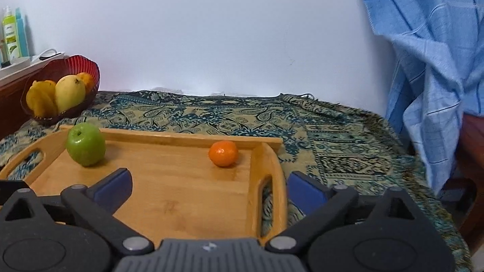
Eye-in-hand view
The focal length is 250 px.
With the gripper opened to 0.81 inches, will the orange fruit at <223, 151> fit between the fingers?

Nope.

Find the real distance, not the image one, between the orange fruit at <223, 151> and the green apple at <85, 144>.

About 7.4 inches.

